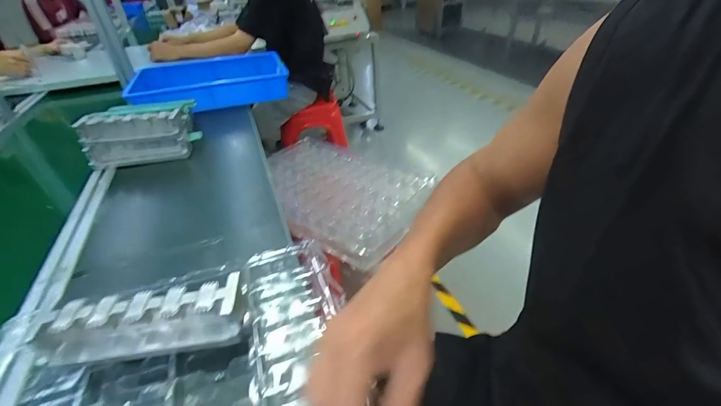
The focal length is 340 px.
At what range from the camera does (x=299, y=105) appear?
157.8 cm

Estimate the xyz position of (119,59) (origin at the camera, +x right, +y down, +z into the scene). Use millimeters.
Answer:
(-735, -436, 1047)

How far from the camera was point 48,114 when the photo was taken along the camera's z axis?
1.34m

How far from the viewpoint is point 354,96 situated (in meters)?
2.46

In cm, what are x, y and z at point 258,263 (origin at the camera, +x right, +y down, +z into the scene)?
(-13.1, 7.8, 44.0)

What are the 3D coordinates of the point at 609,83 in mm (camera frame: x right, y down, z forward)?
(154, -74, 215)

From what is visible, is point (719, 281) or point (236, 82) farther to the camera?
point (236, 82)

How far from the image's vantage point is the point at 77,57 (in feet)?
5.38

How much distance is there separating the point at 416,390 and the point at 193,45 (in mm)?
1645

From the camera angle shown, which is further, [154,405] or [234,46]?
[234,46]

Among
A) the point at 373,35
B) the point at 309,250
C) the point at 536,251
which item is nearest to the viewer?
the point at 536,251

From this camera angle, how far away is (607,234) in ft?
0.71

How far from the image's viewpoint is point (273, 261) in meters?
0.45

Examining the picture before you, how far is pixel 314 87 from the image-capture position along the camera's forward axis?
1675 millimetres

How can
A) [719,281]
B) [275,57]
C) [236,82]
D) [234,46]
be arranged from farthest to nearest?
1. [234,46]
2. [275,57]
3. [236,82]
4. [719,281]

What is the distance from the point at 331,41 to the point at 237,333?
6.587ft

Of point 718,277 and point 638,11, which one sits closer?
point 718,277

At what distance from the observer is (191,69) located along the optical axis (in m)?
1.18

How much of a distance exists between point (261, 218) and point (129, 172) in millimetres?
290

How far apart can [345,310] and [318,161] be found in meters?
0.86

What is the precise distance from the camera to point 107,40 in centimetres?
101.2

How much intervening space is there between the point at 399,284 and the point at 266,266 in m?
0.23

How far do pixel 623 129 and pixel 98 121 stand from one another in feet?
2.79
